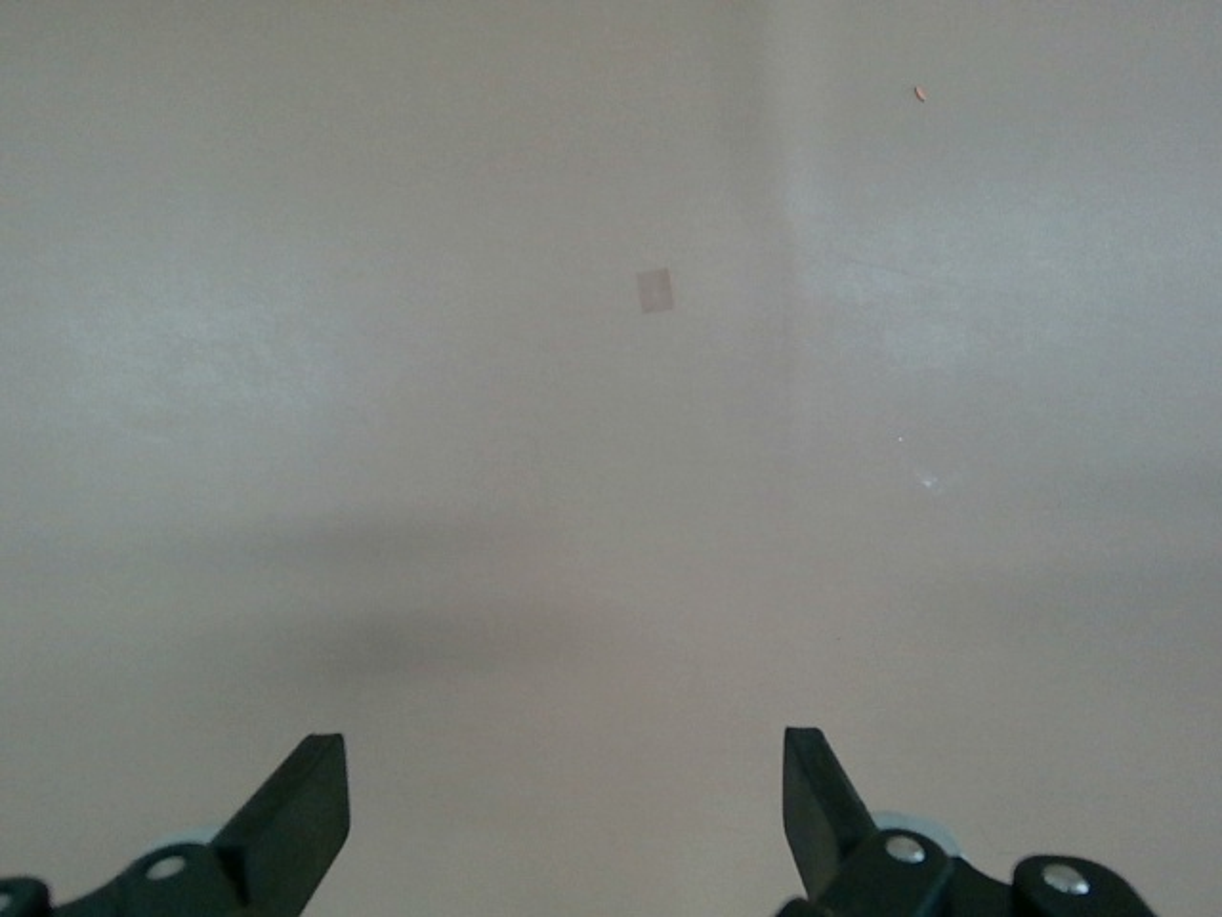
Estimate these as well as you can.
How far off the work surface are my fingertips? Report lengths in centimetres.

Approximately 39.2 cm

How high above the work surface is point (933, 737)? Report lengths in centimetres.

Approximately 0.0 cm

